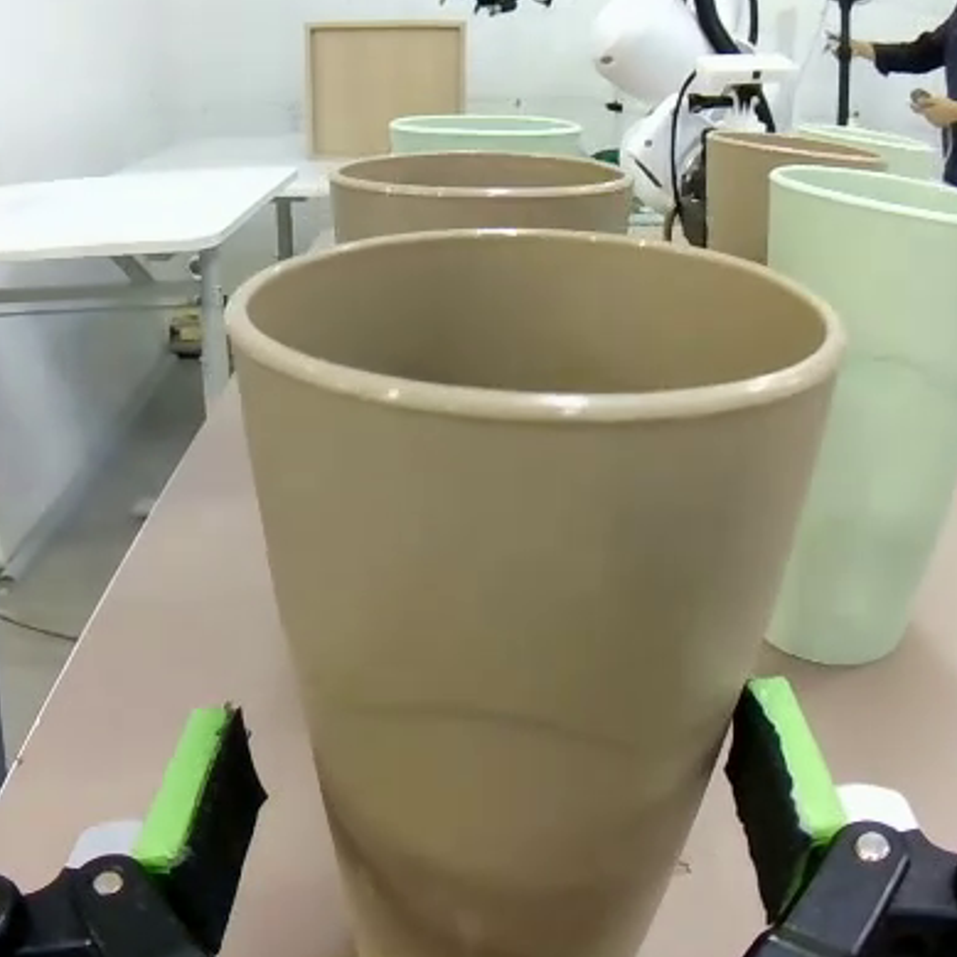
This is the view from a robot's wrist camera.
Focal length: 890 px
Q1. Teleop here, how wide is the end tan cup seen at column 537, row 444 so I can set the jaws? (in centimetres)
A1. 6.6 cm

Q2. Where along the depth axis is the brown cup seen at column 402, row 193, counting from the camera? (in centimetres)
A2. 21.2 cm

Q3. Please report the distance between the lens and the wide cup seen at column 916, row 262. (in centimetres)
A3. 20.9 cm

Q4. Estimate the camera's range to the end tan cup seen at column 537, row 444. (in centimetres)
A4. 8.4 cm

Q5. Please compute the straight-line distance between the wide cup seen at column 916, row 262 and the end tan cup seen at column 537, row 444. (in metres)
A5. 0.184 m

